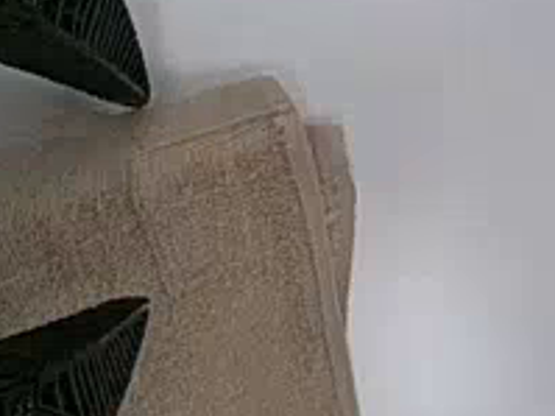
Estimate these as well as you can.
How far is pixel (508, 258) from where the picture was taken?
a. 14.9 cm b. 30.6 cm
b.
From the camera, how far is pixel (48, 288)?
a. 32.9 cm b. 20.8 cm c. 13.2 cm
b.
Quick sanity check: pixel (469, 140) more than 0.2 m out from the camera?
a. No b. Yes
b.
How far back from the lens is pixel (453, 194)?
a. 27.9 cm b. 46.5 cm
a.
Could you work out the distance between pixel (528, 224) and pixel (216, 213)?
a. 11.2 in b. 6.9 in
b.
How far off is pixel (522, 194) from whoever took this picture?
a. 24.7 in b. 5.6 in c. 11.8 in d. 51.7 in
c.
